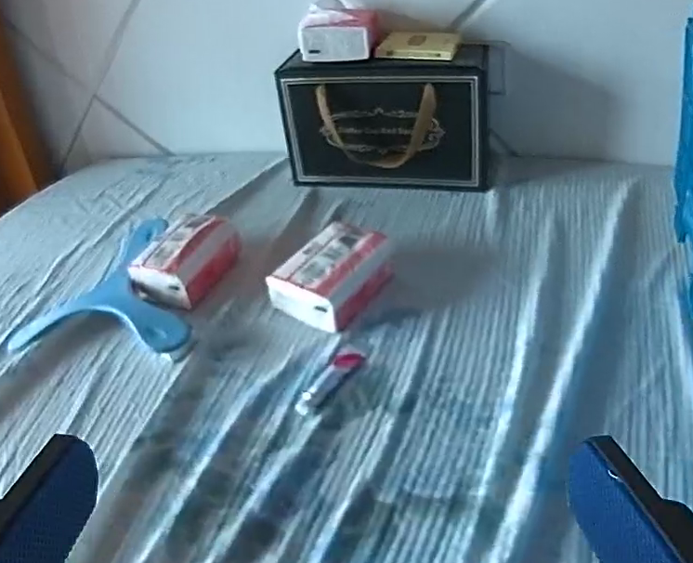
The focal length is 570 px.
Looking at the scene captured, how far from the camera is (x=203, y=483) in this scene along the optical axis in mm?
455

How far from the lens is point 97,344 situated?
0.61 metres

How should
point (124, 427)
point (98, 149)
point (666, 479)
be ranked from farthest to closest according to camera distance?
point (98, 149)
point (124, 427)
point (666, 479)

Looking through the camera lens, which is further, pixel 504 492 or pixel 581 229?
pixel 581 229

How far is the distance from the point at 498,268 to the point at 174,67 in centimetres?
63.3

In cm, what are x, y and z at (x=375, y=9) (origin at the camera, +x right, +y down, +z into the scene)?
(4.4, -38.9, 75.7)

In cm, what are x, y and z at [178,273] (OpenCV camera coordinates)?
(-18.5, -0.8, 61.6)

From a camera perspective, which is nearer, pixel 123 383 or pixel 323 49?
pixel 123 383

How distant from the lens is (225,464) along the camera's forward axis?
18.50 inches

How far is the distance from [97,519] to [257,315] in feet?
0.92

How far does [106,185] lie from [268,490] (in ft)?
2.27

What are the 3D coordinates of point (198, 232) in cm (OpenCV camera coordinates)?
(-17.3, -5.7, 65.1)

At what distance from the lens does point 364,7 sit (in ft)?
2.49

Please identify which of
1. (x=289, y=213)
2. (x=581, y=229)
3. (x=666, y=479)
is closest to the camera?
(x=666, y=479)

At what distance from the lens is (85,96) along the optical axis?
96.4 cm

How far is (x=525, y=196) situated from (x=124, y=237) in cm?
56.6

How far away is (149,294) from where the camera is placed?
0.64 metres

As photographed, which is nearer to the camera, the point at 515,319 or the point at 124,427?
the point at 124,427

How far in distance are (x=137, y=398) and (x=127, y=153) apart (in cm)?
64.5

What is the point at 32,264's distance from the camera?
76.0 cm

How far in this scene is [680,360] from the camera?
1.607 feet

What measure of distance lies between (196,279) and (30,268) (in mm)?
315

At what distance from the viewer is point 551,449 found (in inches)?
17.34
